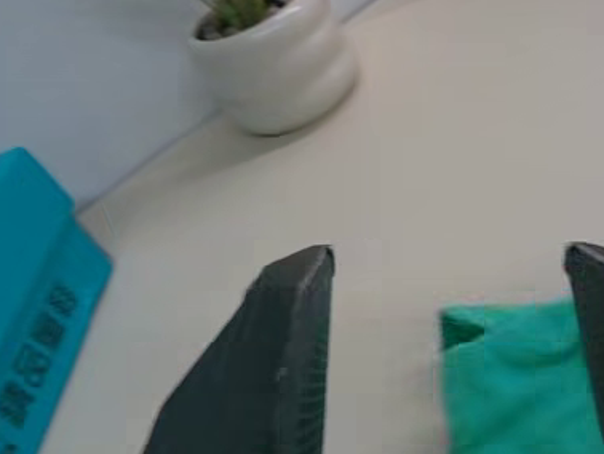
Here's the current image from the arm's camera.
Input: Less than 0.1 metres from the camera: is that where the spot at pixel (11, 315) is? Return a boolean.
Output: False
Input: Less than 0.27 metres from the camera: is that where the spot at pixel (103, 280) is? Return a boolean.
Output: False
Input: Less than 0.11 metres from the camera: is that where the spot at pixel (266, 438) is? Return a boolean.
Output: True
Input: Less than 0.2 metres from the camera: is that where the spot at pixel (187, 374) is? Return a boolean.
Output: True
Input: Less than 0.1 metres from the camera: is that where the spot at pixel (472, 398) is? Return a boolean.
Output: False
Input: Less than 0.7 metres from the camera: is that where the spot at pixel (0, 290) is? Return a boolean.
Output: True
